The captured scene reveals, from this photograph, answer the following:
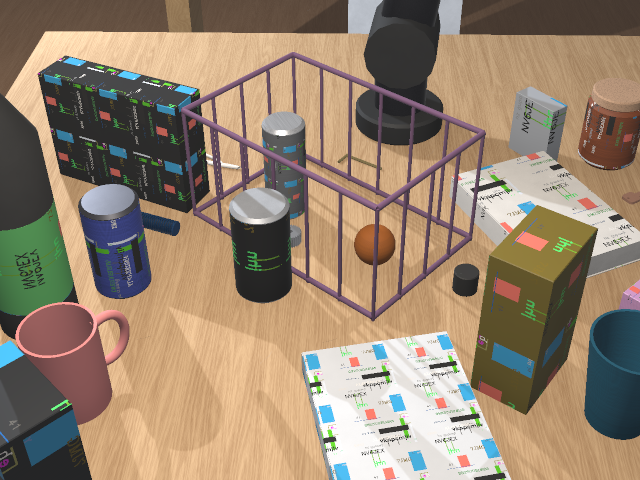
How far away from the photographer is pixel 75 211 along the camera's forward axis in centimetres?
116.7

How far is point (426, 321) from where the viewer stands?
1001 mm

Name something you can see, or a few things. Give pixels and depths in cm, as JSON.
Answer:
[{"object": "mug", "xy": [78, 364], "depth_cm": 84.4}]

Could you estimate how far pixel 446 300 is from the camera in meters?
1.028

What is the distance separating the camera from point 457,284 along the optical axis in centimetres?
102.6

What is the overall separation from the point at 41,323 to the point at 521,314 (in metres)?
0.468

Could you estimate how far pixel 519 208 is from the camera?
3.642ft

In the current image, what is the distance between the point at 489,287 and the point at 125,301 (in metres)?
0.432

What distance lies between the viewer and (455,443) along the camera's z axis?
2.741 ft

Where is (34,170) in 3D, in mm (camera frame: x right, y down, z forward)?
(-279, -68, 871)

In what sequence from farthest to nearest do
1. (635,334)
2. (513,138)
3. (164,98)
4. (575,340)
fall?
(513,138), (164,98), (575,340), (635,334)

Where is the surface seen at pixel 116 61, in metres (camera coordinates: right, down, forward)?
(-0.341, -0.299, 1.496)

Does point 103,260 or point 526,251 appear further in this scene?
point 103,260

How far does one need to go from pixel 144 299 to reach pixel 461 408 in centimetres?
39.1

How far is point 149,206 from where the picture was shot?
3.854ft

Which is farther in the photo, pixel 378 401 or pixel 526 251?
pixel 378 401

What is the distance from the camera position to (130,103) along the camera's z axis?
3.582 ft

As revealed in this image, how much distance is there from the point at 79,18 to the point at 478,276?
2.648 meters
